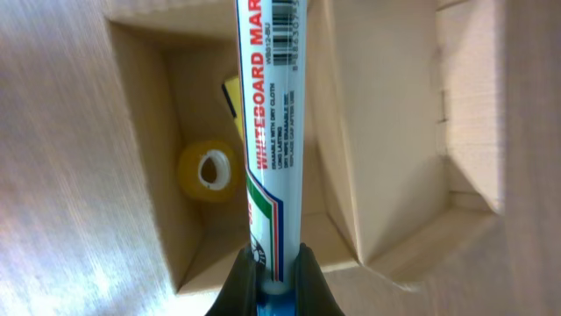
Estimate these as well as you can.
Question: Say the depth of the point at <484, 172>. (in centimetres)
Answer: Roughly 24.3 centimetres

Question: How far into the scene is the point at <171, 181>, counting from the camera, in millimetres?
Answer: Roughly 231 millimetres

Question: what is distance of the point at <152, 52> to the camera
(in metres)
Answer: Roughly 0.239 metres

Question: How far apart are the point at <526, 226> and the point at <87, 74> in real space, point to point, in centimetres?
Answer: Roughly 48.6 centimetres

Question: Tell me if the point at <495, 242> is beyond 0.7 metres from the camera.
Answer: No

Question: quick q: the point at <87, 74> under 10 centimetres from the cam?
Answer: No

